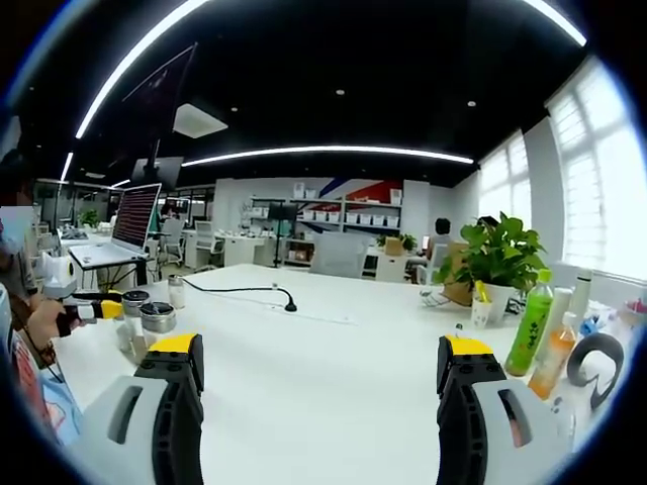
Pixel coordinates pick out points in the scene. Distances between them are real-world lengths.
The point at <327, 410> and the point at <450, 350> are 9.1 inches apart.
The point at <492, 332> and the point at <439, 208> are 196.2 inches apart.
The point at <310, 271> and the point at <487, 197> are 133.5 inches apart.
